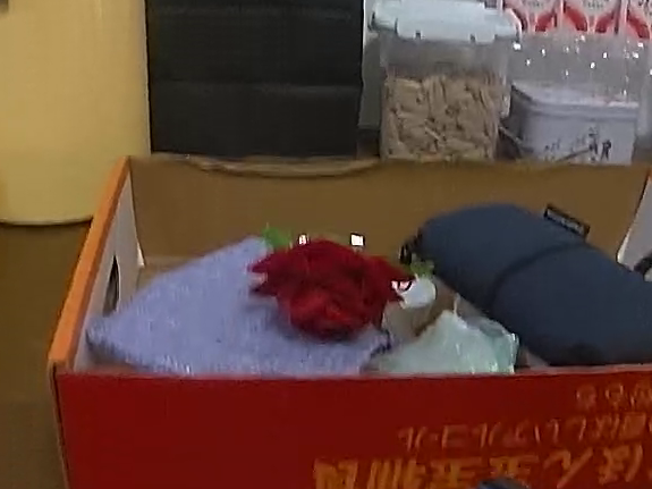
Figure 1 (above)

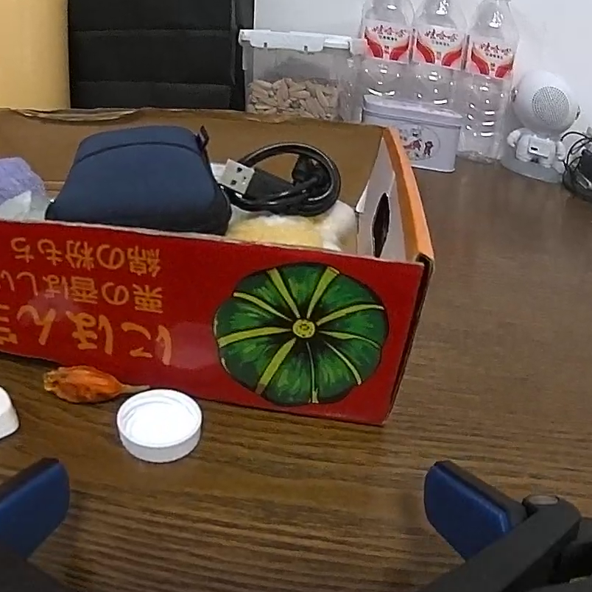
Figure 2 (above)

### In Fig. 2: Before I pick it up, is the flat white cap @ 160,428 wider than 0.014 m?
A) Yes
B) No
A

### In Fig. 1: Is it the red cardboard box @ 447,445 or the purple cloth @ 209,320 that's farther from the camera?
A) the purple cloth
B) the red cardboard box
A

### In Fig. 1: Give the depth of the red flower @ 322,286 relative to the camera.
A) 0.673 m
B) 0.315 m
B

